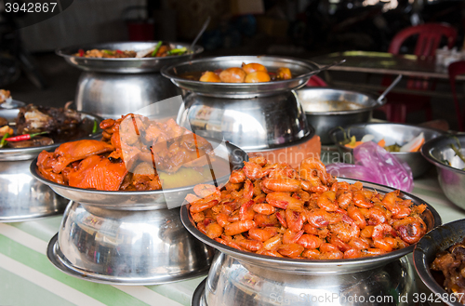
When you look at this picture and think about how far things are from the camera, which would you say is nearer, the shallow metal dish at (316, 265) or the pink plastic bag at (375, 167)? shallow metal dish
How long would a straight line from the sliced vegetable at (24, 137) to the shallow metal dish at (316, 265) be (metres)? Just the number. 0.576
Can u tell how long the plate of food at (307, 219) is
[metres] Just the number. 0.284
